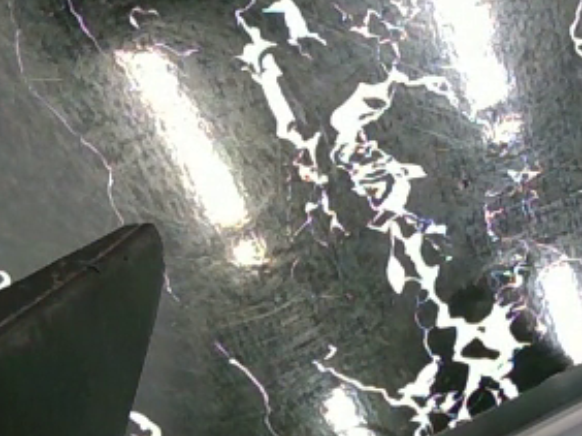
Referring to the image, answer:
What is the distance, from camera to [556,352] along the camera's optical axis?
334 mm

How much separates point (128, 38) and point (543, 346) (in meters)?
0.206

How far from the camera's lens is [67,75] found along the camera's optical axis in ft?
0.830

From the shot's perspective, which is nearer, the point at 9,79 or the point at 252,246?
the point at 9,79

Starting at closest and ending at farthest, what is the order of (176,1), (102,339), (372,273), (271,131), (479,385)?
(102,339), (176,1), (271,131), (372,273), (479,385)

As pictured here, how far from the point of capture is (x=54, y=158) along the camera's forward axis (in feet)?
0.868

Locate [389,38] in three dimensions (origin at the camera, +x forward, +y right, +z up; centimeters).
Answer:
(26.2, 3.2, 5.9)

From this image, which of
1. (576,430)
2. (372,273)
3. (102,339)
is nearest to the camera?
(102,339)

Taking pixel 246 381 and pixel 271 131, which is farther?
pixel 246 381

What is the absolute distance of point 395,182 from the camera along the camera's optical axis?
28.6 cm

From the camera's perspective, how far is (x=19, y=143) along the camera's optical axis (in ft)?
0.856

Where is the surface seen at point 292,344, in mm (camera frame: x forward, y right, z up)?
(311, 1, -47)

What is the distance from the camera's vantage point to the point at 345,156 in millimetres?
279

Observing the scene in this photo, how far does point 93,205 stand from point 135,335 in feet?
0.455

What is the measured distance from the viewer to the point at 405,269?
0.996 feet

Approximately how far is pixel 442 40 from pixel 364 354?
0.416ft

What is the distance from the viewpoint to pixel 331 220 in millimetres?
289

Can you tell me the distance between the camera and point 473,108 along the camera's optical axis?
278 millimetres

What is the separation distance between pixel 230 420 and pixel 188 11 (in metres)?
0.159

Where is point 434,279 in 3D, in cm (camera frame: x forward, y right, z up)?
(30.8, 5.5, -2.4)

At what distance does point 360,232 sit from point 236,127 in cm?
6.1

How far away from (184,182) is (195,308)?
0.049 metres

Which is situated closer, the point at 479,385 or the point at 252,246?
the point at 252,246
